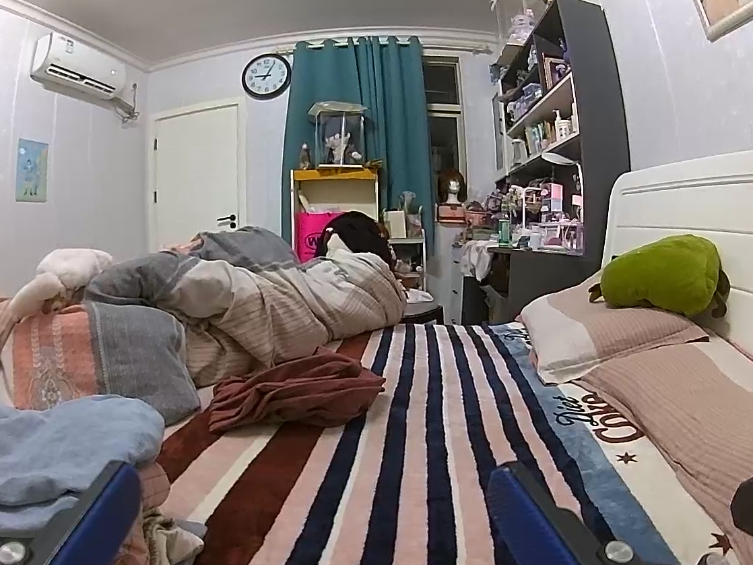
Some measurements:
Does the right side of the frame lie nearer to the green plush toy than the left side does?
yes
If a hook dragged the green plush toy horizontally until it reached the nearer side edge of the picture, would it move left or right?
right
